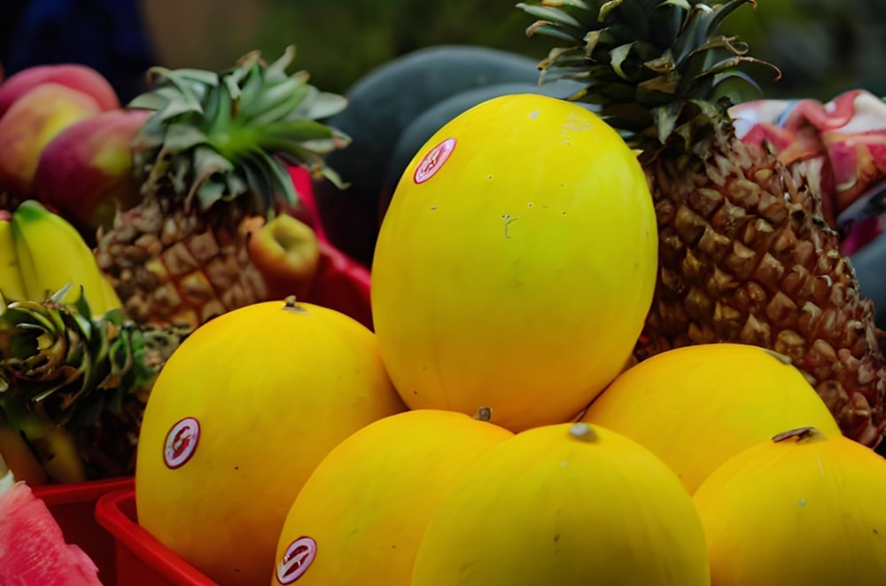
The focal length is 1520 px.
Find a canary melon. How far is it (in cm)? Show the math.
Position in the image: (515, 261)
Edges: (470, 413), (563, 102)
Size in the image = sqrt((563 - 470)^2 + (413 - 102)^2) = 325 px
Real size: about 17.2 cm
Distance = focal length * real size / size in the image = 1520 * 17.2 / 325 = 80.4 cm
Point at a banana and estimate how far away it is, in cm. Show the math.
Position in the image: (57, 259)
Edges: (14, 211), (105, 312)
Size in the image = sqrt((105 - 14)^2 + (312 - 211)^2) = 136 px
Real size: about 9.3 cm
Distance = focal length * real size / size in the image = 1520 * 9.3 / 136 = 103.9 cm
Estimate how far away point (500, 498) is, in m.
0.694
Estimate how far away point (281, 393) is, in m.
0.819
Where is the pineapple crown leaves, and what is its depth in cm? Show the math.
Position in the image: (236, 131)
Edges: (136, 138), (347, 136)
Size in the image = sqrt((347 - 136)^2 + (138 - 136)^2) = 211 px
Real size: about 16.2 cm
Distance = focal length * real size / size in the image = 1520 * 16.2 / 211 = 116.7 cm
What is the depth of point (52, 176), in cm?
121.7
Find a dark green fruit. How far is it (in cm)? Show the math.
Position in the image: (387, 123)
Edges: (322, 217), (469, 45)
Size in the image = sqrt((469 - 322)^2 + (217 - 45)^2) = 226 px
Real size: about 20.1 cm
Distance = focal length * real size / size in the image = 1520 * 20.1 / 226 = 135.2 cm
